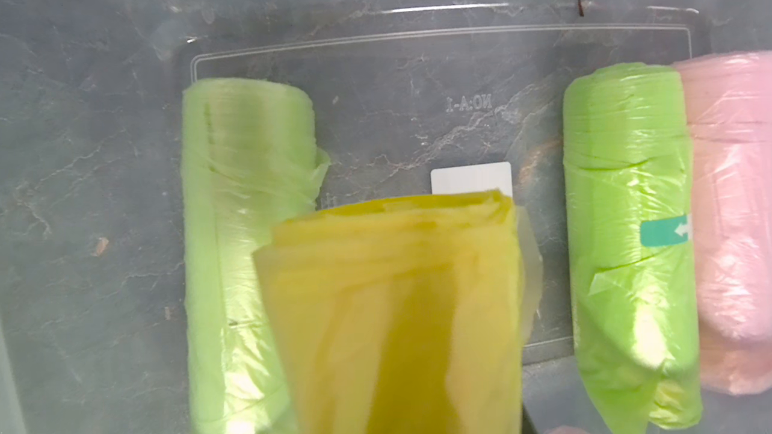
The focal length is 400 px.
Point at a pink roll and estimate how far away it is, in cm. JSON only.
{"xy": [735, 217], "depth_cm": 17.5}
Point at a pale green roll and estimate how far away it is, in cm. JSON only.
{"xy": [235, 279], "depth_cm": 13.9}
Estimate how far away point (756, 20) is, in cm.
21.5
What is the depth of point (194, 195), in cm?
13.7
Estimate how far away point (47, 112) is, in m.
0.170
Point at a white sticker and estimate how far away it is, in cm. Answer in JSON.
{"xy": [470, 173], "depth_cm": 19.9}
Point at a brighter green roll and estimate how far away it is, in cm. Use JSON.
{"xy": [630, 248], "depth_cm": 16.5}
